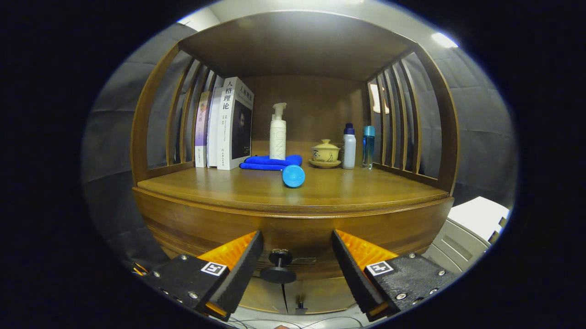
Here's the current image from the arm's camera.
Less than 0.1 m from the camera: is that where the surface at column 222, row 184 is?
no
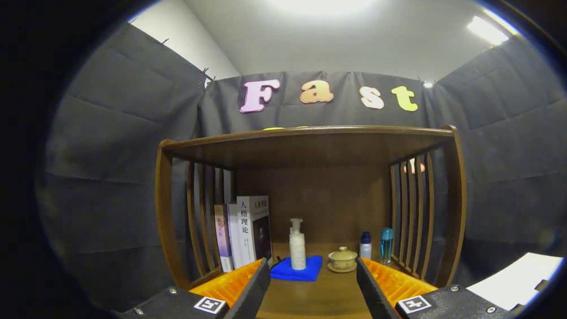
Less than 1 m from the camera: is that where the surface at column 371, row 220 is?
yes
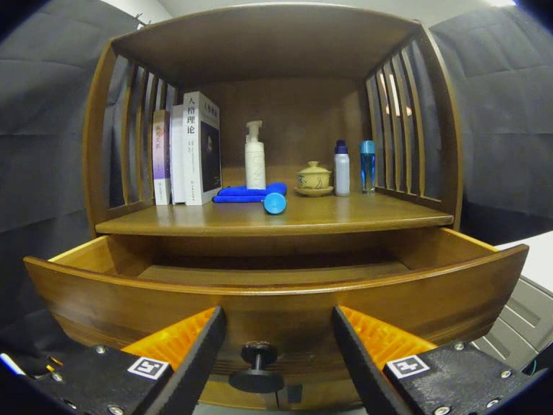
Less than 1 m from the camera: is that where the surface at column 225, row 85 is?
yes
